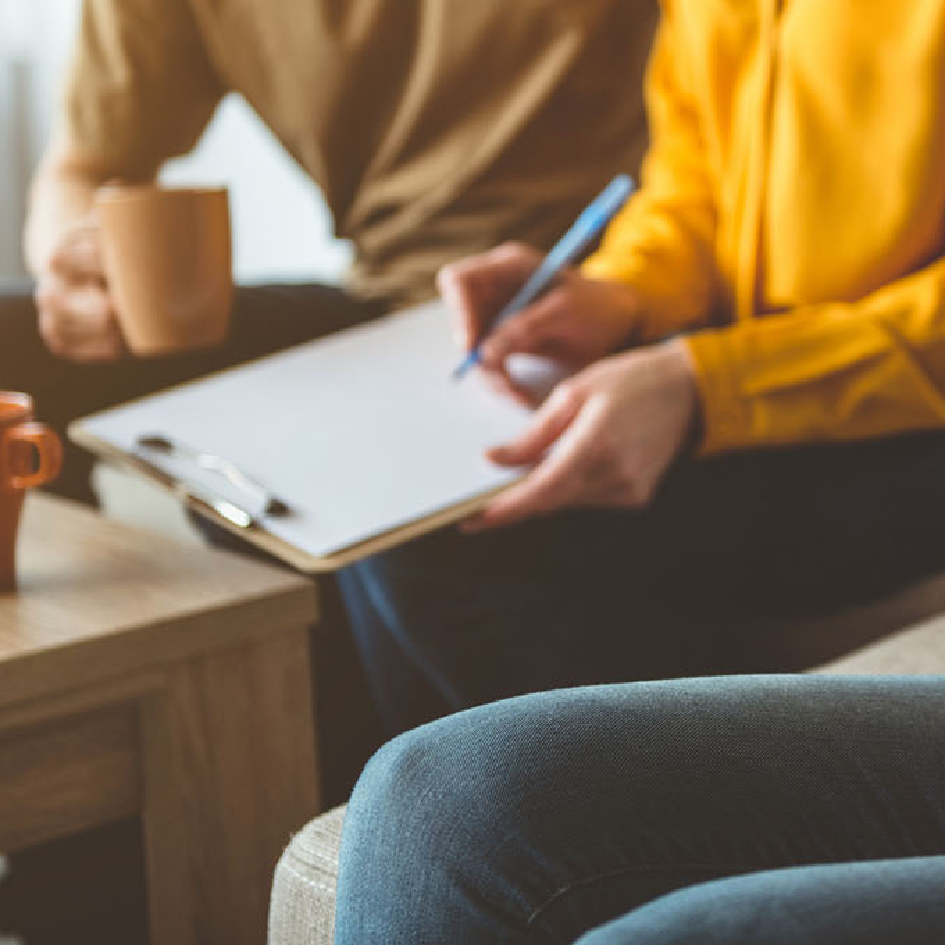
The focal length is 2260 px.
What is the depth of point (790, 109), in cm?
142.7
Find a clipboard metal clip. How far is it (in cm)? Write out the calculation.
Pixel: (203, 491)
Edge pixels: (138, 439), (286, 514)
Size in the image = √((286 − 138)² + (514 − 439)²) = 166 px
Physical size ≈ 9.0 cm
Depth = focal length × physical size / size in the image = 2260 × 9.0 / 166 = 122.5 cm
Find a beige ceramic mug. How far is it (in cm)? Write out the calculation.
Pixel: (167, 264)
Edge pixels: (152, 184), (184, 349)
Size in the image = √((184 − 152)² + (349 − 184)²) = 168 px
Physical size ≈ 10.0 cm
Depth = focal length × physical size / size in the image = 2260 × 10.0 / 168 = 134.5 cm
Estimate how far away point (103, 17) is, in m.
1.702
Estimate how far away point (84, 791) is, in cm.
115.6
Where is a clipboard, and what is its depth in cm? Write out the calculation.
Pixel: (327, 442)
Edge pixels: (77, 442), (524, 424)
Size in the image = √((524 − 77)² + (442 − 424)²) = 447 px
Physical size ≈ 25.3 cm
Depth = focal length × physical size / size in the image = 2260 × 25.3 / 447 = 127.9 cm
